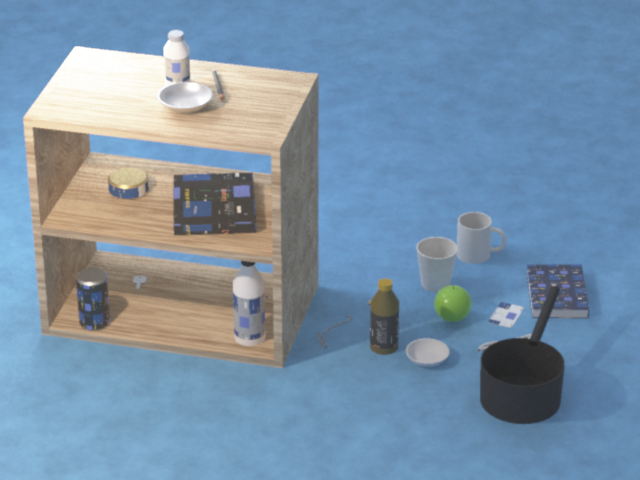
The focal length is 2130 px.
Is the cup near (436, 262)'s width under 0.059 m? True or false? False
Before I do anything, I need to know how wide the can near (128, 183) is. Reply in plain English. A grasp on the can near (128, 183) requires a jaw opening of about 0.08 m.
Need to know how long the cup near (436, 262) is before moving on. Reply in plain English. Taking its longest dimension, the cup near (436, 262) measures about 0.12 m.
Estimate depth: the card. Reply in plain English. The camera sees the card at a depth of 4.61 m.
